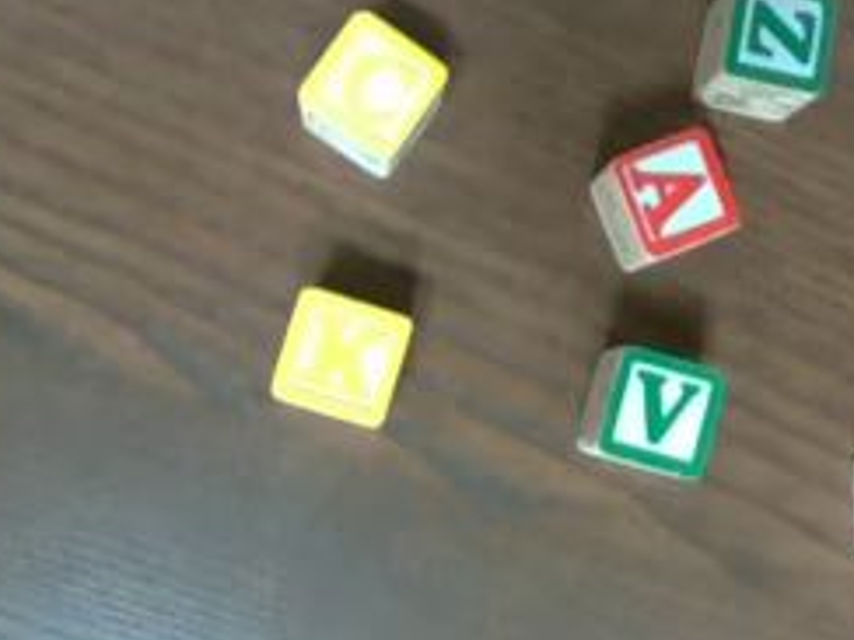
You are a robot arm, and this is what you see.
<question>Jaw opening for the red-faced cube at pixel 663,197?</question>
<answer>about 3.5 cm</answer>
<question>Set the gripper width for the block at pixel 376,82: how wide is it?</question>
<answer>about 3.1 cm</answer>
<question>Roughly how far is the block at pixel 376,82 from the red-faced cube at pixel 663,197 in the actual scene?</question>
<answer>about 8.2 cm</answer>
